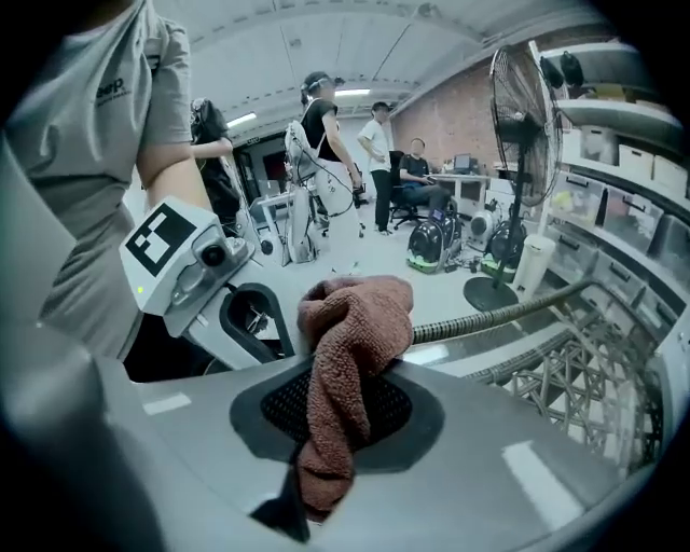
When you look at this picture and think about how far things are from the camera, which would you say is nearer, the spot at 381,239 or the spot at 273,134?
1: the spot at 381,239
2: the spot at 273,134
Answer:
1: the spot at 381,239
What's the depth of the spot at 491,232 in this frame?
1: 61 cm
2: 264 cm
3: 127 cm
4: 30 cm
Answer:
3: 127 cm
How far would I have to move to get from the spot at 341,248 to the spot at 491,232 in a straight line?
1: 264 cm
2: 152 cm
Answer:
2: 152 cm
